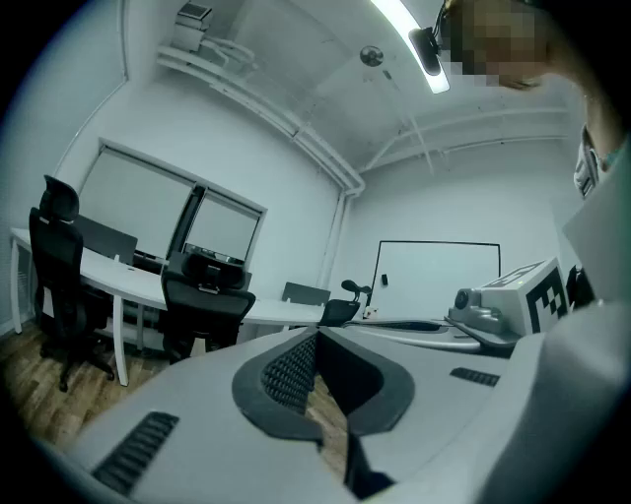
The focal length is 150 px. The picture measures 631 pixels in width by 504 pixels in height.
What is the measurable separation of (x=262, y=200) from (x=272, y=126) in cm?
109.7

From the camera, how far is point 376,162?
2.19 m

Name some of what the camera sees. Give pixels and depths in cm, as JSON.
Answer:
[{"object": "whiteboard", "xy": [435, 281], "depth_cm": 105.1}, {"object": "chair", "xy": [202, 305], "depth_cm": 64.7}]

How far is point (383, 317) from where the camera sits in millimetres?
1246

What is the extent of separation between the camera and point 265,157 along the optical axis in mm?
1573

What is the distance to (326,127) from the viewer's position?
1.94 m

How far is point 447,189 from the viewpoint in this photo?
148.4 centimetres

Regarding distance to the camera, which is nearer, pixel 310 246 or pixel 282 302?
pixel 282 302

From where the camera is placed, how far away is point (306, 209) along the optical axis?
6.477 ft

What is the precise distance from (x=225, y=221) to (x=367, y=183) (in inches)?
91.45

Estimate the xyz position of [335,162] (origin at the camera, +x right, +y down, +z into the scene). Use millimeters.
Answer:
(296, -1307, 1946)

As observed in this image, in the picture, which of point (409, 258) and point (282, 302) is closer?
point (409, 258)

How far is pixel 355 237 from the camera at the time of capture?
225.1 centimetres

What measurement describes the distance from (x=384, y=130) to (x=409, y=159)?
0.65m

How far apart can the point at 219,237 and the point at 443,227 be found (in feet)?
8.36

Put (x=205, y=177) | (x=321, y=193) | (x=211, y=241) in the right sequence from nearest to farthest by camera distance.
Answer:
1. (x=205, y=177)
2. (x=211, y=241)
3. (x=321, y=193)

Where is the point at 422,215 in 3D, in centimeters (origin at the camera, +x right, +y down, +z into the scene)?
(137.8, -49.5, 165.0)

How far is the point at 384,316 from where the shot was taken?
49.03 inches
